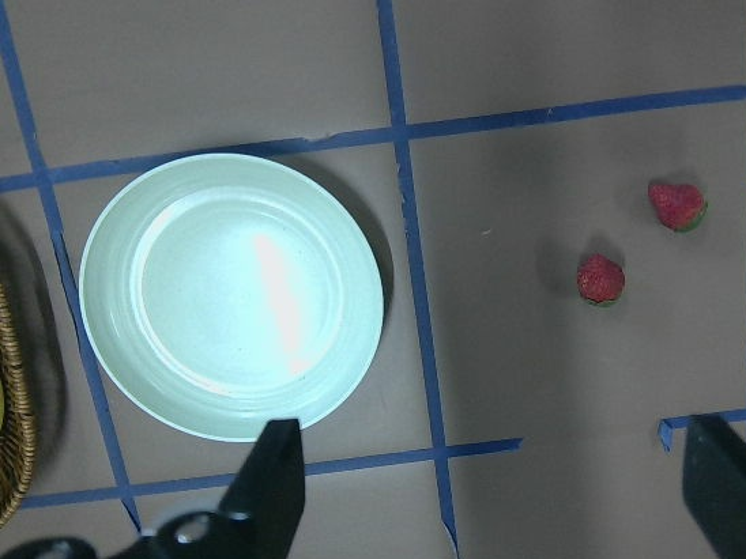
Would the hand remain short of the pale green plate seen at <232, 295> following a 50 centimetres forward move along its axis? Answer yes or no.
No.
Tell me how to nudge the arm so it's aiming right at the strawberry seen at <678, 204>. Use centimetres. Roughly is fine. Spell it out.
Right: thirteen centimetres, then up: three centimetres.
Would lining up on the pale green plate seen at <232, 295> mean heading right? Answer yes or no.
No.
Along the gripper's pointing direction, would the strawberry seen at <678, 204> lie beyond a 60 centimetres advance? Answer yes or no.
No.
